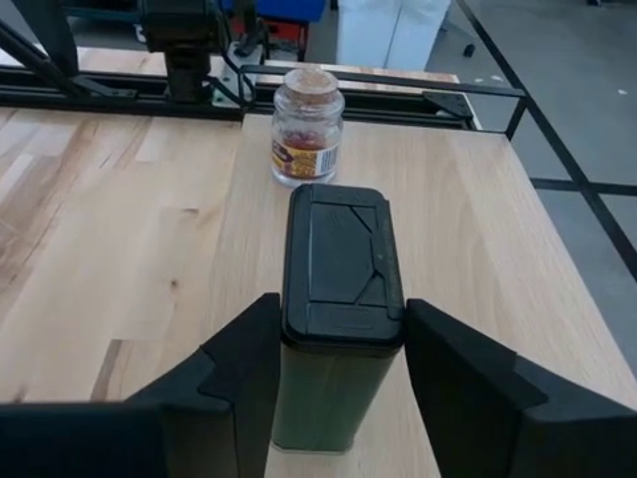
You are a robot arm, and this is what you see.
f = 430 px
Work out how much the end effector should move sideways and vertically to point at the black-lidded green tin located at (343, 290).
Shift 0.1 cm left and 0.5 cm up.
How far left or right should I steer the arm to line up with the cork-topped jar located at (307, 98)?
Just about 1.0 cm left.
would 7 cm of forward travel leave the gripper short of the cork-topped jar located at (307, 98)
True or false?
true
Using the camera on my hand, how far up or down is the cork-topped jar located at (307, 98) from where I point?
4.6 cm up.
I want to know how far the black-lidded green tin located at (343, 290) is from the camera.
Maybe 11.1 cm.
